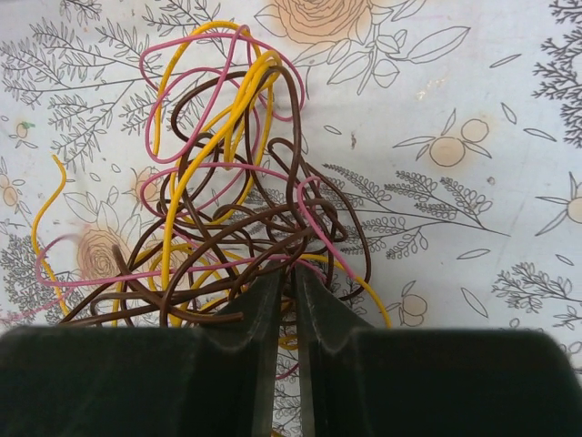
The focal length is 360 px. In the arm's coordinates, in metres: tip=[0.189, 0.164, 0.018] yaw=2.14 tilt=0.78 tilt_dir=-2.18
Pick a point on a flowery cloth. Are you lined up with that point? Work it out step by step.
Flowery cloth: pixel (441, 114)
Spot straight below the gripper: (293, 264)
Error right in the picture ≈ 0.056 m
Error up in the picture ≈ 0.060 m
Picture right, in the arm's axes = (cos(yaw), sin(yaw)) = (cos(2.14), sin(2.14)) = (-0.539, 0.842)
Picture up, in the arm's axes = (-sin(yaw), cos(yaw)) = (-0.842, -0.539)
Move = error right · picture right + error up · picture up = 0.056 · (-0.539, 0.842) + 0.060 · (-0.842, -0.539) = (-0.081, 0.015) m
New position = tip + move = (0.189, 0.164) + (-0.081, 0.015) = (0.108, 0.179) m
Length of the move = √((-0.081)² + 0.015²) = 0.082 m
Lined up (within 0.02 m)? 0.082 ≥ 0.02, so no
